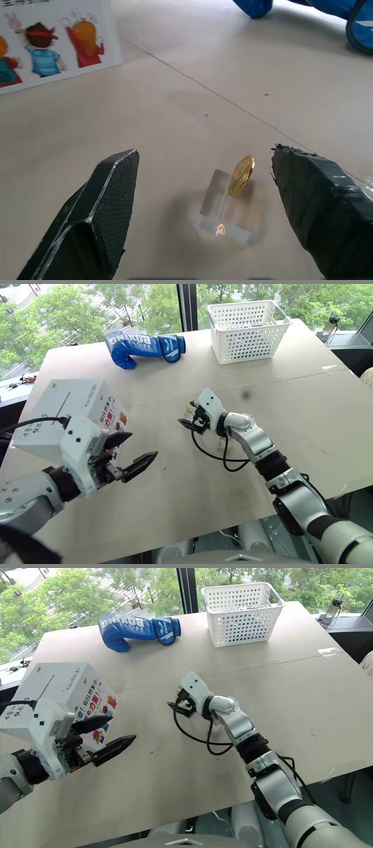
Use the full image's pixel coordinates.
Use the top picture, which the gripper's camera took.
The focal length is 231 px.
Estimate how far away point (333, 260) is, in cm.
6.4
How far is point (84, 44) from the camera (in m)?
0.207
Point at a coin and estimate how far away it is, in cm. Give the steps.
Location: (242, 174)
Edge pixels: (230, 195), (250, 156)
Size in pixels = sqrt((250 - 230)^2 + (195 - 156)^2) = 44 px
Real size ≈ 2.6 cm
Depth = focal length * real size / size in pixels = 231 * 2.6 / 44 = 13.7 cm
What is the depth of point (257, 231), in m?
0.122
